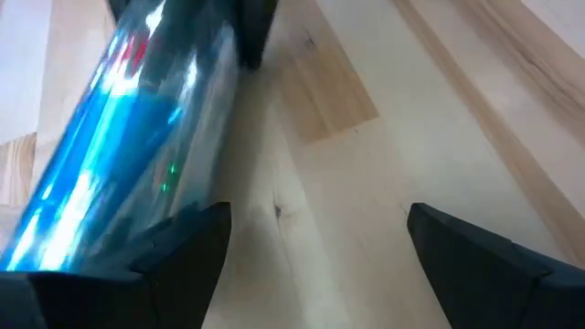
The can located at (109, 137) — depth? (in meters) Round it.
0.09 m
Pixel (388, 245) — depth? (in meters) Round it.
0.10 m
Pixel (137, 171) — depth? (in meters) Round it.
0.09 m
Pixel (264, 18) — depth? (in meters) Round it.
0.13 m
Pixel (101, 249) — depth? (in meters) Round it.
0.08 m
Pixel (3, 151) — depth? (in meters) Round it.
0.15 m
